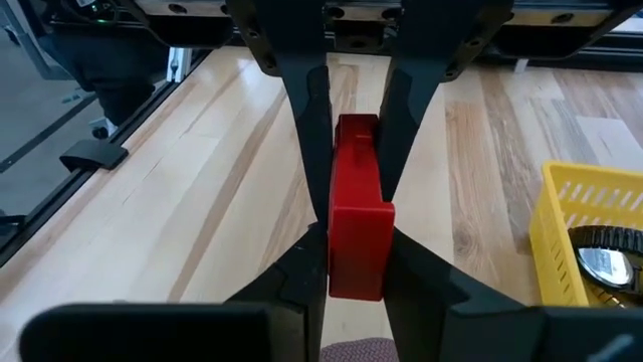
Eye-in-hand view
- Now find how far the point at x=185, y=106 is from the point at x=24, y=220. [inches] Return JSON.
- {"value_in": 7.2}
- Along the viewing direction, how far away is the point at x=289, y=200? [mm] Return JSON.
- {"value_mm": 271}
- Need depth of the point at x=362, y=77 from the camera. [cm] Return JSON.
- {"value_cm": 40.1}
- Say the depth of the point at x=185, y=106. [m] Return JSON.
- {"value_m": 0.373}
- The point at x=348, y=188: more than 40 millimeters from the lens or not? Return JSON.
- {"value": true}
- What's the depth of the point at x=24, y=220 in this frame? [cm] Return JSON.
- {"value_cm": 26.4}
